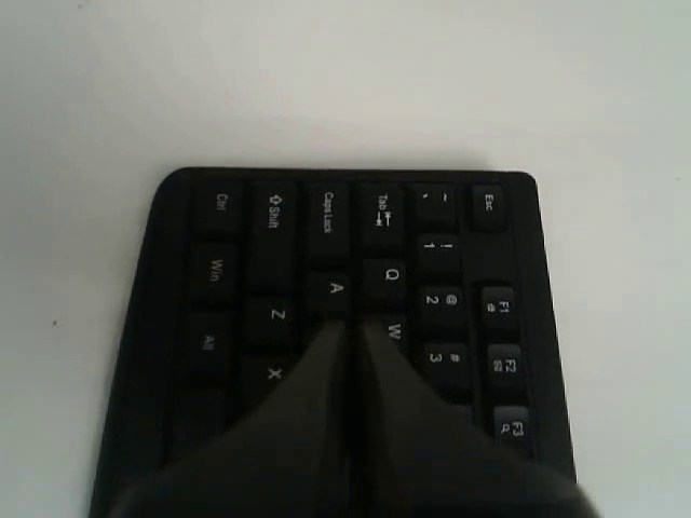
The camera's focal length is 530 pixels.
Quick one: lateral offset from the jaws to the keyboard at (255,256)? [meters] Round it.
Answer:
left by 0.03
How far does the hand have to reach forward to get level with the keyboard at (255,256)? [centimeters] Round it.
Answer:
6
